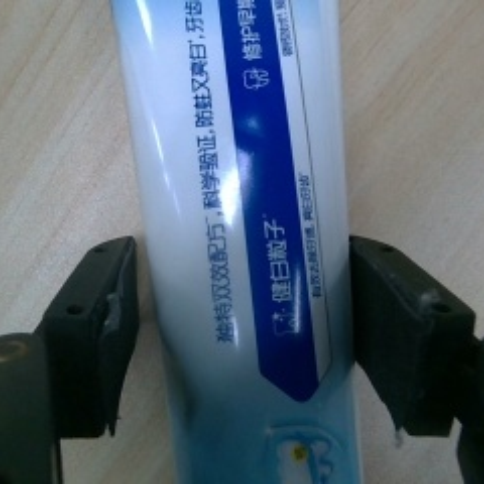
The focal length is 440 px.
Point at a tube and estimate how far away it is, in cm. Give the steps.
Location: (230, 61)
Edge pixels: (147, 245), (347, 236)
Size in the image = √((347 - 147)² + (245 - 236)²) = 200 px
True size ≈ 3.7 cm
Distance = focal length · true size / size in the image = 440 · 3.7 / 200 = 8.1 cm
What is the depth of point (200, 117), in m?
0.076
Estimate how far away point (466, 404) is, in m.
0.065
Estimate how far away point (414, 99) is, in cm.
11.3
